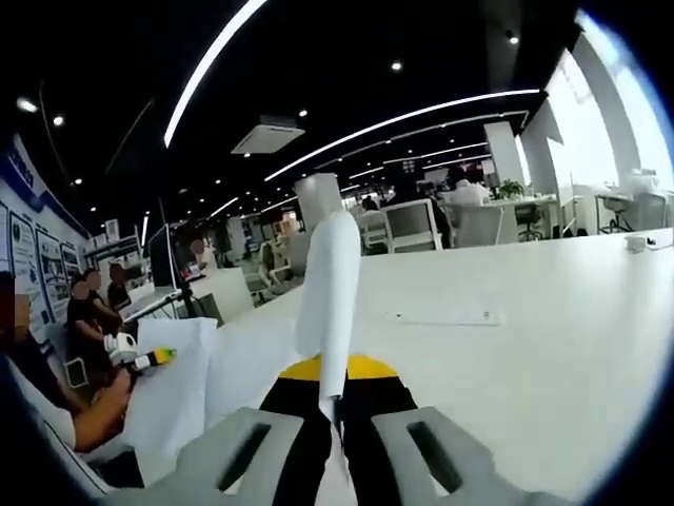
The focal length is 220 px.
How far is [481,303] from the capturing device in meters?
0.410

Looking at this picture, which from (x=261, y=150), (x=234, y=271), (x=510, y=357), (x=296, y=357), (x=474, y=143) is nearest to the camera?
(x=510, y=357)

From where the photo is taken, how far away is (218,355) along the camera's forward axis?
0.446 m

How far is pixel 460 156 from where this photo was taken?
5107 millimetres

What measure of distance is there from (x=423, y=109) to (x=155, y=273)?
4163mm

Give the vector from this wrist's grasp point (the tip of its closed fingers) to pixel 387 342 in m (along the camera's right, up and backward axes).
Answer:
(0.082, -0.107, -0.262)

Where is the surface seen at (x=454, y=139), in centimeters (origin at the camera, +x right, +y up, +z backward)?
(331.4, 329.7, -502.8)

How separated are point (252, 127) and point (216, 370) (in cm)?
316.8

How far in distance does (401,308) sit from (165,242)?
80.2cm

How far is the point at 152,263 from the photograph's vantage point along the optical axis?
0.757m

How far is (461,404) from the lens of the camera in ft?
0.639

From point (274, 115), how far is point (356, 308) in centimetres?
324.1

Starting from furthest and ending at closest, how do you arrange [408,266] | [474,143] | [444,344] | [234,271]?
[474,143]
[234,271]
[408,266]
[444,344]

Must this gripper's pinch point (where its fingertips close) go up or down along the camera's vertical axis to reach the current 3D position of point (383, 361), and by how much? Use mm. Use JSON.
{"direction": "down", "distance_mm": 120}

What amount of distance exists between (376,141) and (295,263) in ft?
13.789

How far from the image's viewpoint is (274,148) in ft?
11.184

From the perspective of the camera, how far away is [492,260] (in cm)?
62.0

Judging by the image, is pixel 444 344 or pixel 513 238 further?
pixel 513 238

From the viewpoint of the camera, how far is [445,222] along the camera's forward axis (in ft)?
6.049

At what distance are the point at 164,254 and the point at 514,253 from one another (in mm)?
1277

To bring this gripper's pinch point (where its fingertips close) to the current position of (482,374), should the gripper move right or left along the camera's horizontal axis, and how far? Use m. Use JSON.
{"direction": "right", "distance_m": 0.190}

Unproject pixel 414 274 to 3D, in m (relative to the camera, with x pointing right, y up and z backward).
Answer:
(0.260, -0.063, -0.718)

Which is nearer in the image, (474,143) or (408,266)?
(408,266)

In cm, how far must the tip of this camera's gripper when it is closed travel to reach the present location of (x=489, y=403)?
21.7

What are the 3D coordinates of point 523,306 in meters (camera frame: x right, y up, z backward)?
(0.382, -0.103, -0.327)

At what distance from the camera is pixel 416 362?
0.308m

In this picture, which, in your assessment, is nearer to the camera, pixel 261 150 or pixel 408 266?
pixel 408 266
